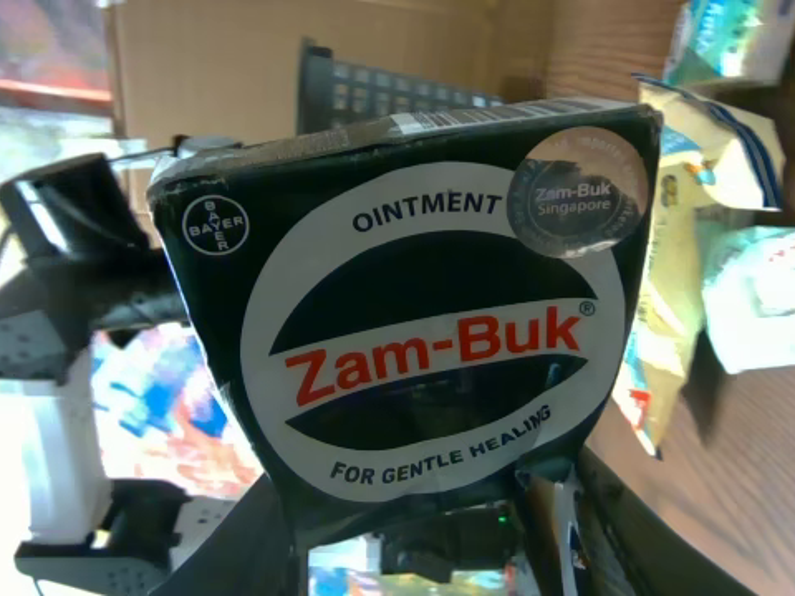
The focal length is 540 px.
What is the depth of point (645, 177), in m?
0.065
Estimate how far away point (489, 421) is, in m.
0.077
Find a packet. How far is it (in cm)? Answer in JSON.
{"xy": [406, 247], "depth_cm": 6.1}
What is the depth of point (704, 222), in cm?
28.1
